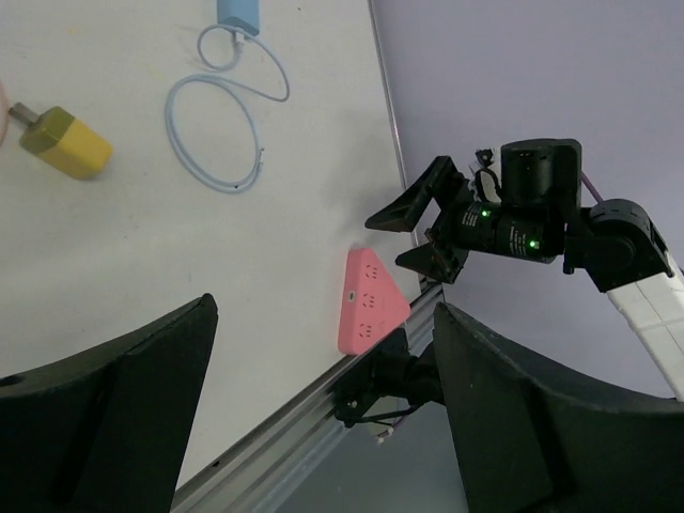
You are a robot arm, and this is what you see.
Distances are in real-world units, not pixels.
distance between the spot at pixel (535, 293) and the spot at pixel (282, 145): 21 inches.
the spot at pixel (173, 97) distance from viewpoint: 16 inches.
depth to the spot at pixel (535, 293): 30 inches.
the spot at pixel (426, 361) depth from viewpoint: 22 inches.
the spot at pixel (282, 145) depth value: 20 inches.
which farther the spot at pixel (265, 314) or the spot at pixel (91, 483): The spot at pixel (265, 314).
Euclidean the spot at pixel (53, 412)–the spot at pixel (426, 361): 21 inches.
